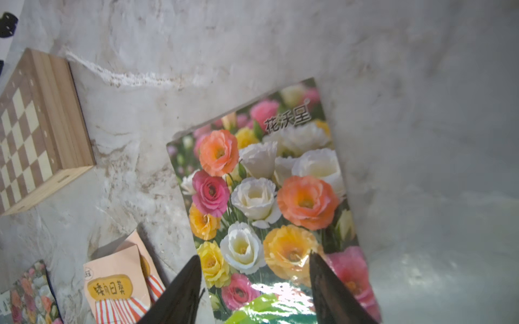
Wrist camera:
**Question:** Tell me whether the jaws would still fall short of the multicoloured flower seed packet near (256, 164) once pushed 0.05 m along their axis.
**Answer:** nope

